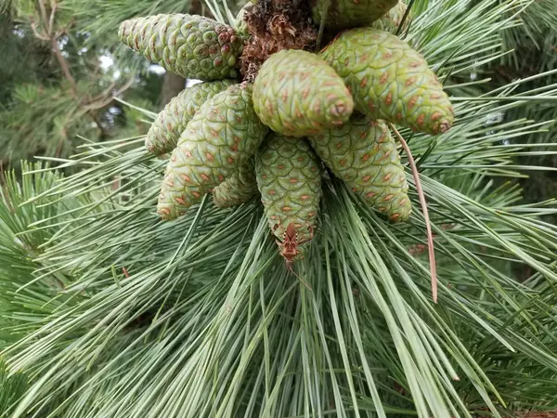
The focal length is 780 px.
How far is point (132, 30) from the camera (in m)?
0.408
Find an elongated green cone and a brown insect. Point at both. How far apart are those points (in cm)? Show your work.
Elongated green cone: pixel (211, 149), depth ≈ 36.1 cm
Brown insect: pixel (292, 247), depth ≈ 37.3 cm
Difference across the image ≈ 6.0 cm
Depth difference = 37.3 - 36.1 = 1.2 cm
Total distance = √(difference across the image² + depth difference²) = √(6.0² + 1.2²) = 6.1 cm
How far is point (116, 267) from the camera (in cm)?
47.2
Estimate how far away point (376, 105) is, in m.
0.336
